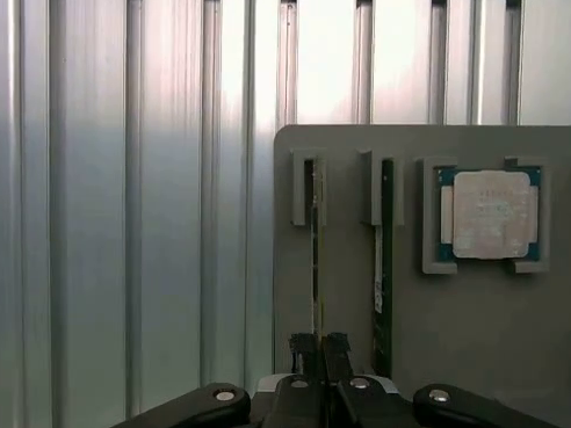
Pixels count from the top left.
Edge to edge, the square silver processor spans 4.2 cm.
